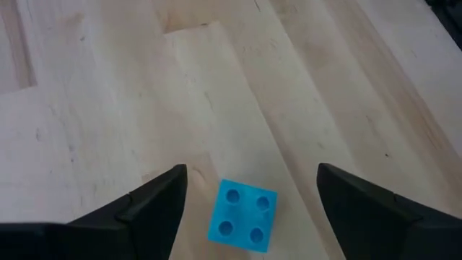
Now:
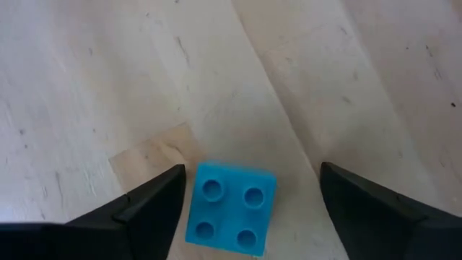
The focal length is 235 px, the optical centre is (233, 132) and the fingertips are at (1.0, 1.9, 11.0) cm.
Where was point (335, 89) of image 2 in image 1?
[313, 138]
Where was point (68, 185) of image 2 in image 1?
[102, 196]
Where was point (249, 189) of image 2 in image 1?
[259, 198]
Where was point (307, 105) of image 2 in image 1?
[295, 146]
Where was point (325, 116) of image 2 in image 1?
[307, 156]
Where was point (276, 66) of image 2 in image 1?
[274, 119]
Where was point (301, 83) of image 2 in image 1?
[291, 131]
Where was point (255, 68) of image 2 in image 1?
[260, 120]
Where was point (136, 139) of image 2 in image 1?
[164, 161]
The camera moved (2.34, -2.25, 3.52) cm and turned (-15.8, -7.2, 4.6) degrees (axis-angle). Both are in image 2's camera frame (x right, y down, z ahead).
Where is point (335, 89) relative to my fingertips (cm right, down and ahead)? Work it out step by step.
In image 1: (313, 138)
Lens distortion: small
Corrected for the turn = (313, 138) rotated by (15.8, 7.2, -4.6) degrees = (349, 62)
Disparity in y = 62 − 89 = -27 px
Pixels from centre = 62 − 132 = -70 px
Depth = (focal length × move down − pixels from centre × move ahead) / disparity = (235 × (-2.25) − (-70) × 3.52) / (-27) = (-528.75 − (-246.4)) / (-27) = -282.35 / (-27) = 10.5 cm
Right of the camera = (x − centre x) × depth / focal length = (335 − 233) × 10.5 / 235 = 4.6 cm
Down from the camera = (y − centre y) × depth / focal length = (89 − 132) × 10.5 / 235 = -1.9 cm
Offset = (right, down, depth) − fingertips = (4.6, -1.9, 10.5) − (1.0, 1.9, 11.0) = (3.6, -3.8, -0.5) cm
Is that point where the fingertips would close? no
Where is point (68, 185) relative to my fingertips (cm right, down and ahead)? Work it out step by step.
In image 1: (102, 196)
Lens distortion: small
Corrected for the turn = (102, 196) rotated by (15.8, 7.2, -4.6) degrees = (145, 136)
Disparity in x = 145 − 68 = 77 px
Pixels from centre = 145 − 233 = -88 px
Depth = (focal length × move right − pixels from centre × move ahead) / disparity = (235 × 2.34 − (-88) × 3.52) / 77 = (549.9 − (-309.76)) / 77 = 859.66 / 77 = 11.2 cm
Right of the camera ≈ -8.0 cm
Down from the camera ≈ 2.6 cm
Offset = (right, down, depth) − fingertips = (-8.0, 2.6, 11.2) − (1.0, 1.9, 11.0) = (-9.0, 0.7, 0.2) cm
Is that point where the fingertips would close? no
